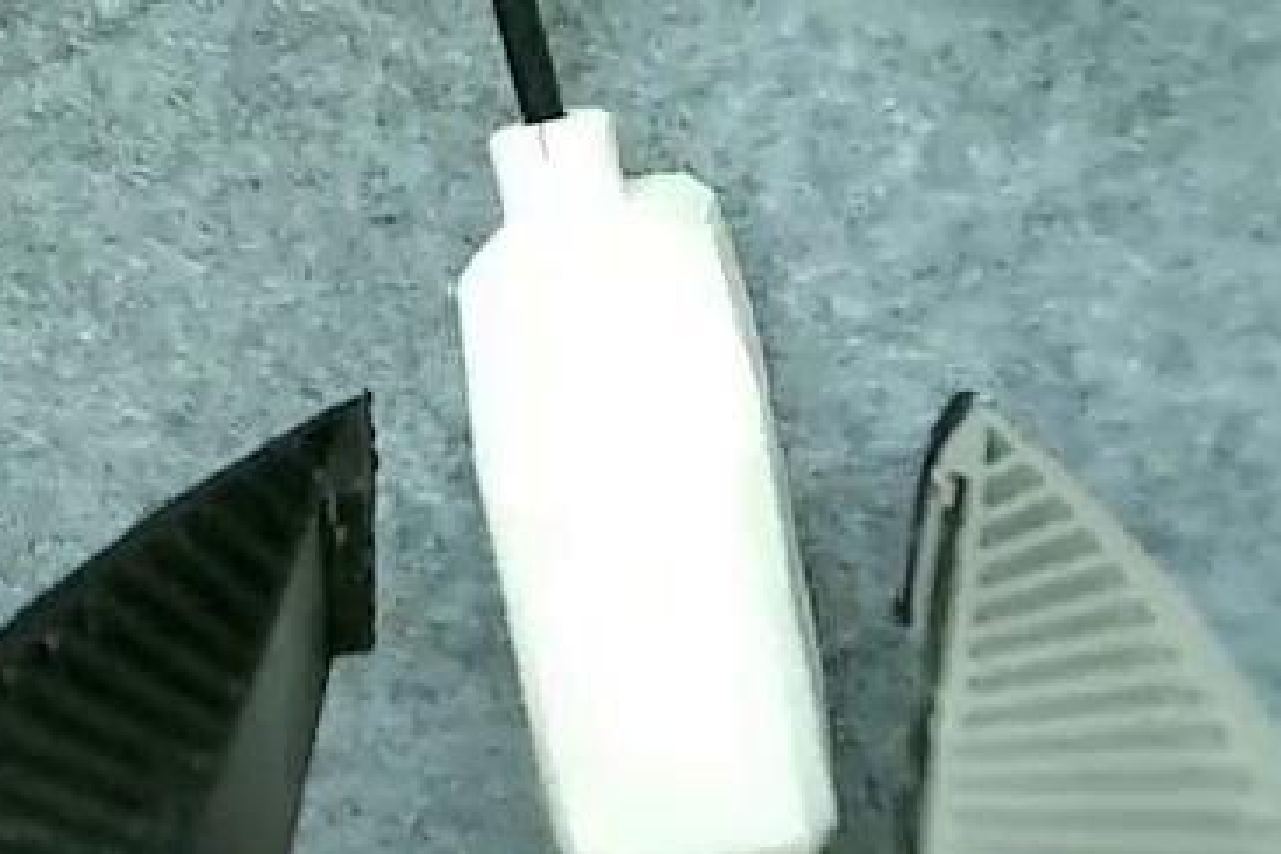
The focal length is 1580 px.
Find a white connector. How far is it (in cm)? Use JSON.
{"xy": [642, 523], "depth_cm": 12.1}
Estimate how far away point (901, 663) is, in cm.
13.9
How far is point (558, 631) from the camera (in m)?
0.124
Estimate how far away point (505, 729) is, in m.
0.154
